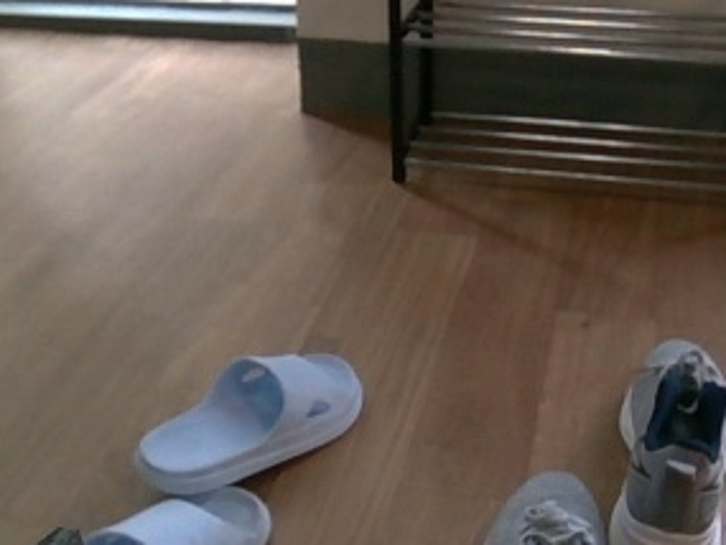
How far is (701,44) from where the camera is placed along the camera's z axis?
138.9 centimetres

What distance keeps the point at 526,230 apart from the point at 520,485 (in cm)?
46.3

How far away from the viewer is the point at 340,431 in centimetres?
88.1

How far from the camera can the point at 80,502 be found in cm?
84.4

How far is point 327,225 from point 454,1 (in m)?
0.42

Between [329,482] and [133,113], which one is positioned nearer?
[329,482]

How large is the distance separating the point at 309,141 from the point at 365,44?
0.535 feet

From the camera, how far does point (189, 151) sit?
1490mm

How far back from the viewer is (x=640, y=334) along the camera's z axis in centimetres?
102.0

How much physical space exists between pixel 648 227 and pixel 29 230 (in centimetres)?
76.1

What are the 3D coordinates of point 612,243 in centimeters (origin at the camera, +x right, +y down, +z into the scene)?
(29.8, -3.4, 119.9)

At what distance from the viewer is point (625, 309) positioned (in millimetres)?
1062

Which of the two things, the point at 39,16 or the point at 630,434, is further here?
the point at 39,16

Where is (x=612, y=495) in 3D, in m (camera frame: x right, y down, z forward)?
(0.207, 0.185, 0.819)

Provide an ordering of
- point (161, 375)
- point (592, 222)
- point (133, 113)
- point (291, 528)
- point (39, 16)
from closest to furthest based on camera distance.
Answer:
point (291, 528) < point (161, 375) < point (592, 222) < point (133, 113) < point (39, 16)

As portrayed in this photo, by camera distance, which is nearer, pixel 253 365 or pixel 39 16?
pixel 253 365

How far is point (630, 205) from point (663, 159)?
0.17 meters

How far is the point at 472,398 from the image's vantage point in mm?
933

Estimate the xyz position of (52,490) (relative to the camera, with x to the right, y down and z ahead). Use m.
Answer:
(-0.260, 0.184, 0.859)

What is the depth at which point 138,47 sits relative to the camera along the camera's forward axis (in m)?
1.94

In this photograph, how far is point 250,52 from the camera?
1.89m

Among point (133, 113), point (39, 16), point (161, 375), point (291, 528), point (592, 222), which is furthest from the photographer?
point (39, 16)

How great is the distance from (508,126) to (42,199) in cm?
66.9
